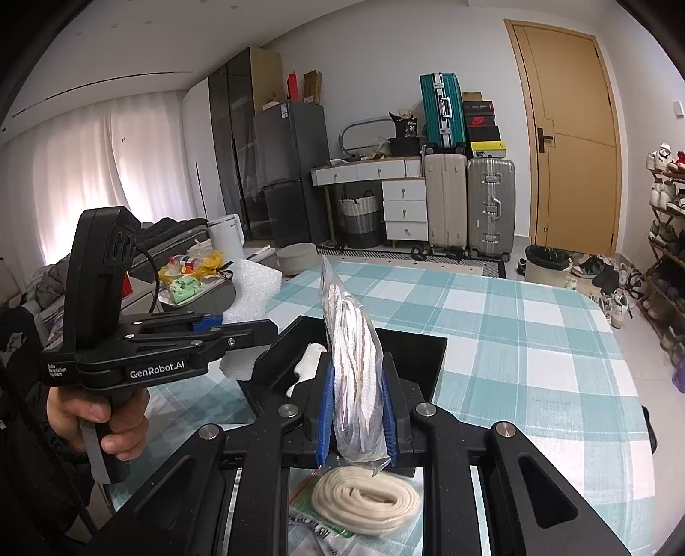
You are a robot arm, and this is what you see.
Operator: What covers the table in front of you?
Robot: The table is covered with a blue-green and white checked tablecloth.
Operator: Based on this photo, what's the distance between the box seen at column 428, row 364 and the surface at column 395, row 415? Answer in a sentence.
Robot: Going straight from the box seen at column 428, row 364 to the surface at column 395, row 415 covers 0.195 metres.
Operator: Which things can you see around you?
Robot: I can see a clear plastic packet, a black open box, a coil of white cord, a hand-held gripper, suitcases, a fridge, a door and shoes on a rack.
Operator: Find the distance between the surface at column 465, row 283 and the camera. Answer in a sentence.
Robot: The distance from the camera to the surface at column 465, row 283 comes out to 0.501 metres.
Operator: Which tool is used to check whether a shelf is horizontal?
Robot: a spirit level
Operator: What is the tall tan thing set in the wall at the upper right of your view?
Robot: a door
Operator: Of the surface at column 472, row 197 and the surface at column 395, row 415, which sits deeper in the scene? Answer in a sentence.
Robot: Comparing the surface at column 395, row 415 and the surface at column 472, row 197, the more distant object is the surface at column 472, row 197.
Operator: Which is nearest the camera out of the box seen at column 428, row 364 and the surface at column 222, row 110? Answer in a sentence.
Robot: In the depth comparison of the box seen at column 428, row 364 and the surface at column 222, row 110, the closer one is the box seen at column 428, row 364.
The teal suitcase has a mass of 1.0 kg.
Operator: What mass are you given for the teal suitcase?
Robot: The teal suitcase has a mass of 1.0 kg.
